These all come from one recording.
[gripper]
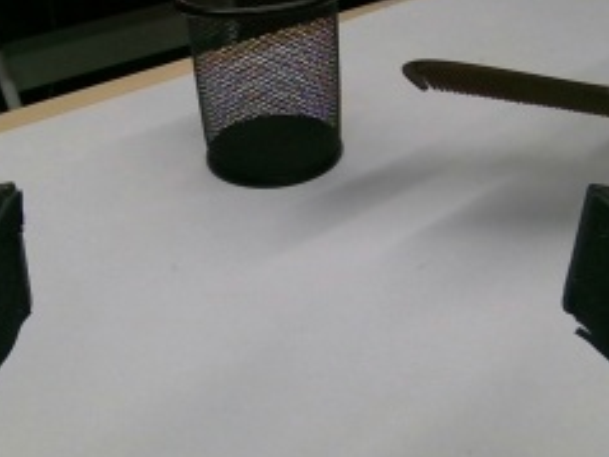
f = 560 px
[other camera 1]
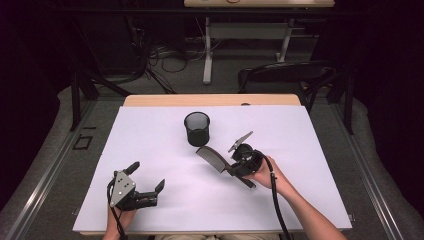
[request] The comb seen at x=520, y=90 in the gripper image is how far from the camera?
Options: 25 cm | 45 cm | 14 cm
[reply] 25 cm
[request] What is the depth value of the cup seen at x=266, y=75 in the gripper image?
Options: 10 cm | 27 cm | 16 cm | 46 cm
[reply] 27 cm
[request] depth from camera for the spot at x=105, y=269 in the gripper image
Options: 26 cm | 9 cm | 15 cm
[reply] 26 cm
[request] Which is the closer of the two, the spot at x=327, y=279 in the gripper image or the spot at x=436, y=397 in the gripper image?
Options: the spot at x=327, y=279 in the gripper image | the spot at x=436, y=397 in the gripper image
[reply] the spot at x=436, y=397 in the gripper image
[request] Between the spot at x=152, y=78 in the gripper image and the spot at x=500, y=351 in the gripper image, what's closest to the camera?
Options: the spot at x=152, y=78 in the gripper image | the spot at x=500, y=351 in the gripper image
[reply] the spot at x=500, y=351 in the gripper image
